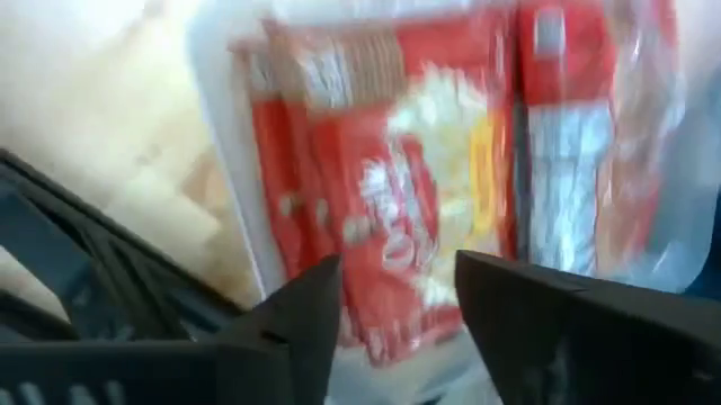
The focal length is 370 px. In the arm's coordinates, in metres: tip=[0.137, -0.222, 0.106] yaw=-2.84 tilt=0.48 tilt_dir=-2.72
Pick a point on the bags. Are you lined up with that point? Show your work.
Bags: at (393, 169)
Going straight down, the gripper lands at: (340, 227)
Error right in the picture: about 0.023 m
Error up in the picture: about 0.021 m
Picture right, in the arm's axes = (cos(yaw), sin(yaw)) = (cos(-2.84), sin(-2.84)) = (-0.955, -0.297)
Picture up, in the arm's axes = (-sin(yaw), cos(yaw)) = (0.297, -0.955)
Move = error right * picture right + error up * picture up = 0.023 * (-0.955, -0.297) + 0.021 * (0.297, -0.955) = (-0.016, -0.027) m
Target = tip + move = (0.137, -0.222) + (-0.016, -0.027) = (0.121, -0.249) m
Length of the move = sqrt((-0.016)^2 + (-0.027)^2) = 0.031 m
Lined up (within 0.02 m)? 0.031 >= 0.02, so no
